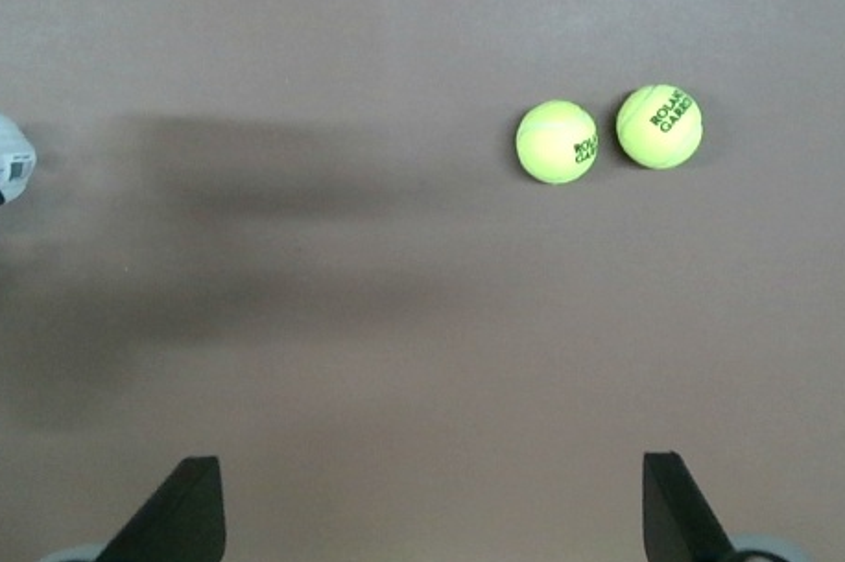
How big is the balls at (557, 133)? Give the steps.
Actual size ≈ 6.9 cm
Opposite edges: (557, 100), (557, 185)
Size in the image = 185 - 100 = 85 px
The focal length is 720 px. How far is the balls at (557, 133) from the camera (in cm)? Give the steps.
Depth = focal length · actual size / size in the image = 720 · 6.9 / 85 = 58.4 cm
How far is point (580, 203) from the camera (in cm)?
63.8
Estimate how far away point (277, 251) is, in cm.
65.4
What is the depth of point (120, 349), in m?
0.678
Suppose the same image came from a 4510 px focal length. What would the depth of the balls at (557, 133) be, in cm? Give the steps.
Depth = focal length · actual size / size in the image = 4510 · 6.9 / 85 = 366.1 cm
